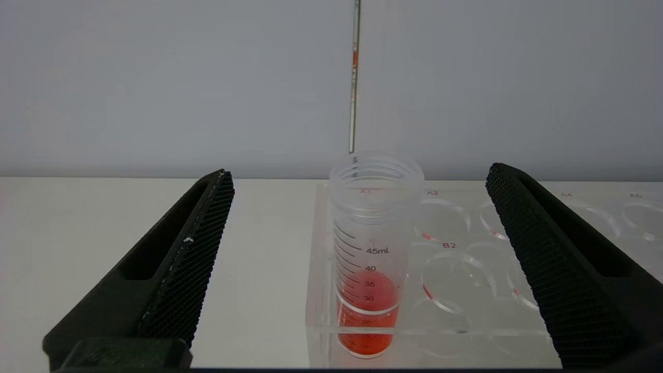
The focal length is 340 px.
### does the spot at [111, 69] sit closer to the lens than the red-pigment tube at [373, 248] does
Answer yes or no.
no

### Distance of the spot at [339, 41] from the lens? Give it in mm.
239

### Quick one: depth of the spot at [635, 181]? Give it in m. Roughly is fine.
0.31

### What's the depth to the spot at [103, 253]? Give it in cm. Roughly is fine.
24

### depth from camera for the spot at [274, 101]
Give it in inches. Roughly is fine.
11

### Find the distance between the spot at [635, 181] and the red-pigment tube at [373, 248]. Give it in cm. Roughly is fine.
33

